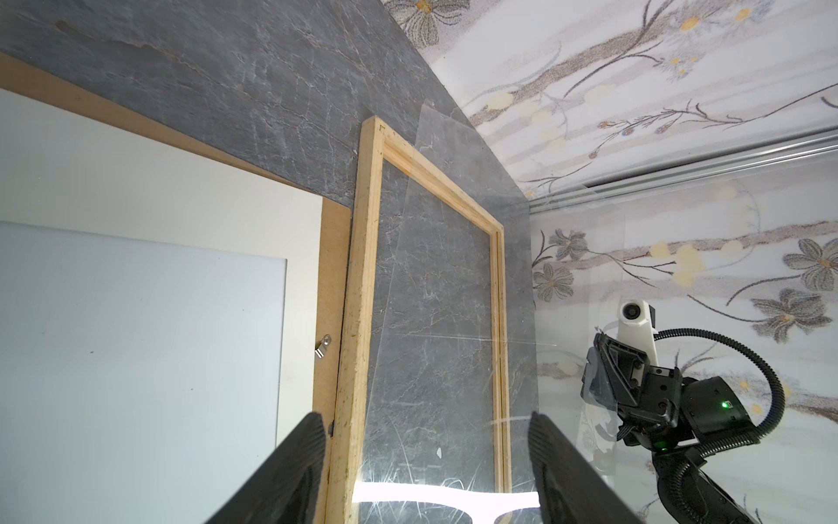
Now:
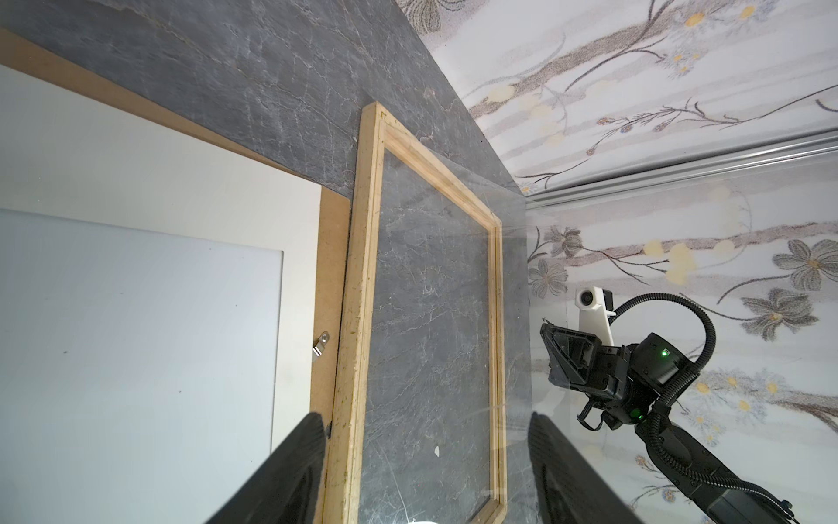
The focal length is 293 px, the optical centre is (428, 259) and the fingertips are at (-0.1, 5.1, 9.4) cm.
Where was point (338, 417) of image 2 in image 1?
[339, 416]
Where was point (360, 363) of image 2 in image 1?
[360, 365]
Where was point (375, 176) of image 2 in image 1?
[374, 186]
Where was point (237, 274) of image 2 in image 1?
[243, 281]
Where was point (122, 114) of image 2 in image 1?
[141, 139]
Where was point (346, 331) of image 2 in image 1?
[347, 334]
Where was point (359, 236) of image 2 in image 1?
[360, 244]
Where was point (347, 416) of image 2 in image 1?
[348, 415]
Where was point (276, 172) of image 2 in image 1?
[280, 185]
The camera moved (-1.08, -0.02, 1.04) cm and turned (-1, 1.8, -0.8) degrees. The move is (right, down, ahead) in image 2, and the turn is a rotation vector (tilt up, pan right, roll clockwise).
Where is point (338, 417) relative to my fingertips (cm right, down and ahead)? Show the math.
In image 1: (339, 416)
Lens distortion: small
Corrected for the turn = (339, 416) rotated by (1, -1.8, 0.8) degrees = (328, 410)
Parallax in x = 328 - 338 = -10 px
Pixels from centre = 328 - 428 = -100 px
Depth = (focal length * move right - pixels from centre * move ahead) / parallax = (293 * (-1.08) - (-100) * 1.04) / (-10) = (-316.44 - (-104)) / (-10) = -212.44 / (-10) = 21.2 cm
Right of the camera ~ -6.6 cm
Down from the camera ~ 10.7 cm
From the fingertips = (right, down, depth) - fingertips = (-6.6, 10.7, 21.2) - (-0.1, 5.1, 9.4) = (-6.5, 5.6, 11.8) cm
Is that point where the fingertips would close? no
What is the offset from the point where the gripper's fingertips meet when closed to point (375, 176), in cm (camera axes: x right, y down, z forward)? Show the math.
In image 1: (374, 186)
Lens distortion: small
Corrected for the turn = (374, 186) rotated by (1, -1.8, 0.8) degrees = (365, 179)
Parallax in x = 365 - 375 = -10 px
Pixels from centre = 365 - 428 = -63 px
Depth = (focal length * move right - pixels from centre * move ahead) / parallax = (293 * (-1.08) - (-63) * 1.04) / (-10) = (-316.44 - (-65.52)) / (-10) = -250.92 / (-10) = 25.1 cm
Right of the camera ~ -4.6 cm
Down from the camera ~ -6.6 cm
From the fingertips = (right, down, depth) - fingertips = (-4.6, -6.6, 25.1) - (-0.1, 5.1, 9.4) = (-4.5, -11.7, 15.7) cm
Is that point where the fingertips would close? no
